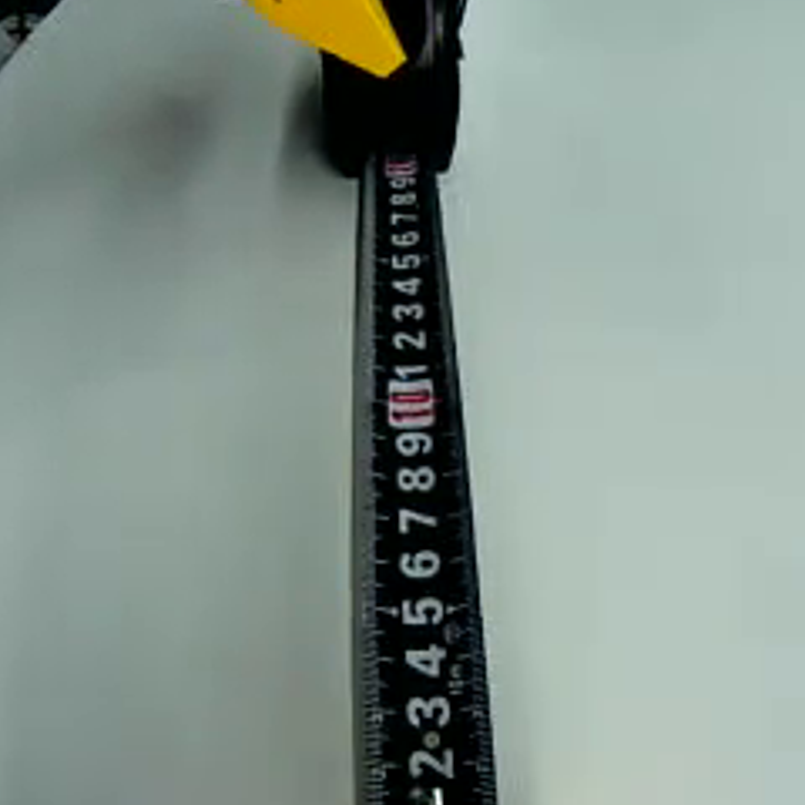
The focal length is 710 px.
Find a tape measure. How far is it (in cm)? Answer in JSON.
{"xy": [431, 803], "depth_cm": 11.3}
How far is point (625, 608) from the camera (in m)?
0.146
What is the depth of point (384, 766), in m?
0.116
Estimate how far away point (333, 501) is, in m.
0.164
